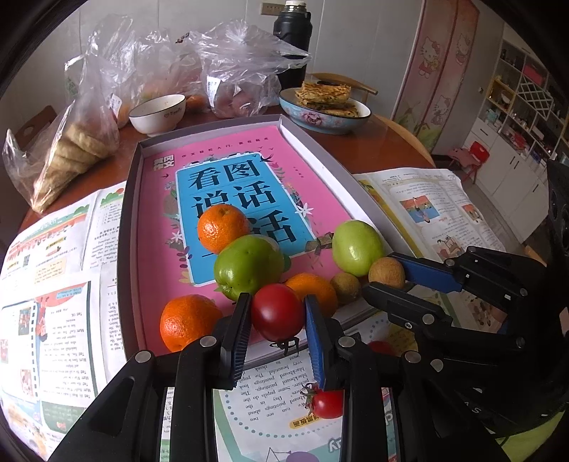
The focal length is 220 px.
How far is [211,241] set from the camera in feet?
0.528

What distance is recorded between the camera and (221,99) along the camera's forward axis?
1.085 ft

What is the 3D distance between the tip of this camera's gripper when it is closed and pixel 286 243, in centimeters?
7.2

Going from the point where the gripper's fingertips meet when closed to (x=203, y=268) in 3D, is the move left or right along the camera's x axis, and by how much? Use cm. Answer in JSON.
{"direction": "left", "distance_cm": 6.3}

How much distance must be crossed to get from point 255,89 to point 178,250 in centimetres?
32.3

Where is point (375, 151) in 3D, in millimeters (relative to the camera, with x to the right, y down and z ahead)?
(172, -166, 346)

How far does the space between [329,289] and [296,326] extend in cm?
4.1

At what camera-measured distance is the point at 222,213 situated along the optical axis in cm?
16.3

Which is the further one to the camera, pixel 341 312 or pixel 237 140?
pixel 237 140

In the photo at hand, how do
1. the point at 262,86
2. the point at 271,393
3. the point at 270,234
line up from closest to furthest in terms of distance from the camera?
the point at 271,393 → the point at 270,234 → the point at 262,86

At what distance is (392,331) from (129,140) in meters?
0.508

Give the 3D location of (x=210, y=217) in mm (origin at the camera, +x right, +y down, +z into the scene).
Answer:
(-53, -19, 160)

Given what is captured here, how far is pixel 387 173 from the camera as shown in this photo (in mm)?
297

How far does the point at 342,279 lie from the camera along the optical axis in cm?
15.2

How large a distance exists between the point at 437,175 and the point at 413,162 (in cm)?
5.7

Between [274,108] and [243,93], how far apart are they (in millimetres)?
98

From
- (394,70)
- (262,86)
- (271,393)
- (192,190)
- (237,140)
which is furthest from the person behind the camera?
(394,70)

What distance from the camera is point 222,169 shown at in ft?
0.830

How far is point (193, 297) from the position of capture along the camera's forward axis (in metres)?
0.122

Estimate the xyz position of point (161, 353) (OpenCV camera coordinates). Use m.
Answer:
(-0.085, 0.080, 0.127)

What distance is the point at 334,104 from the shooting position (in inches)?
13.19

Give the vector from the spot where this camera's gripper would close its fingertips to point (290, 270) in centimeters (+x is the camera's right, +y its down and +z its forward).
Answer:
(0.8, -1.2, 4.8)

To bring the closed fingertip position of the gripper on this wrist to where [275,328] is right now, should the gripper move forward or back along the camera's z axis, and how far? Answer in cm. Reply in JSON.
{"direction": "back", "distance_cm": 2.7}

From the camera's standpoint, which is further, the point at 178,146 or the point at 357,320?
the point at 178,146

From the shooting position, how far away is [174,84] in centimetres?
33.6

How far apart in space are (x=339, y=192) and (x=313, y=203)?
1.46 inches
